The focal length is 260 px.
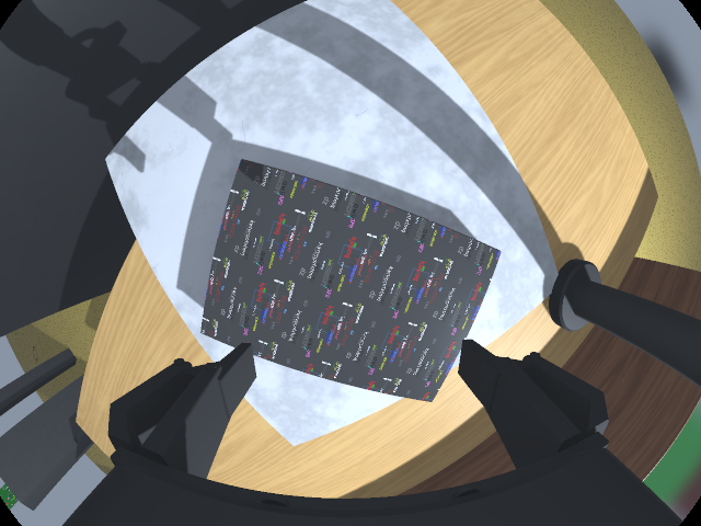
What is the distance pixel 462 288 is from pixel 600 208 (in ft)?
0.864

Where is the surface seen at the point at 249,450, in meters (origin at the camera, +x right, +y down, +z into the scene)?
(-0.140, 0.260, 0.278)

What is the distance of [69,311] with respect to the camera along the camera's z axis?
1.164 meters

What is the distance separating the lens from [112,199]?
445mm

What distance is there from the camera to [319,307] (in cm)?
20.7

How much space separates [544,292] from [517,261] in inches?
2.42

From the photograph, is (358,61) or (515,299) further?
(515,299)

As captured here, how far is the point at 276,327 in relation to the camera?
0.209 metres

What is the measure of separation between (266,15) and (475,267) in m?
0.651

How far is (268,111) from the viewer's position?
211mm

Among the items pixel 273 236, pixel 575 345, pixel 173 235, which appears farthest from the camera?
pixel 575 345

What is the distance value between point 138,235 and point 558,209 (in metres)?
0.480

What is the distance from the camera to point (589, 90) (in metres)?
0.205

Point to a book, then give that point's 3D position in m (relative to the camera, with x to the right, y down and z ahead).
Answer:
(342, 284), at (-0.006, 0.017, 0.204)

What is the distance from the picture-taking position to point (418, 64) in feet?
0.672

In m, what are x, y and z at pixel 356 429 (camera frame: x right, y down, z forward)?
(0.007, 0.199, 0.272)

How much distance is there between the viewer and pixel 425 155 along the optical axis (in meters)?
0.221
